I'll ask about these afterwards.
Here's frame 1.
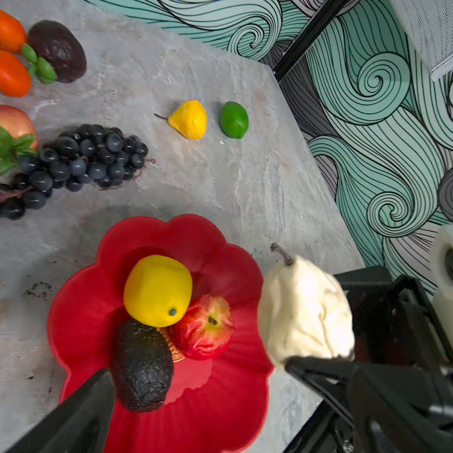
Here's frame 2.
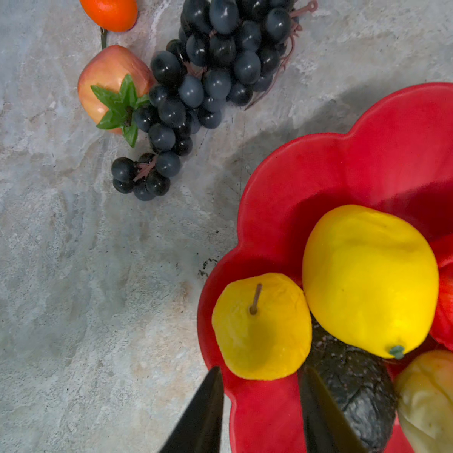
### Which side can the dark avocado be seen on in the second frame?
Right

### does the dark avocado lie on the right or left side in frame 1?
Left

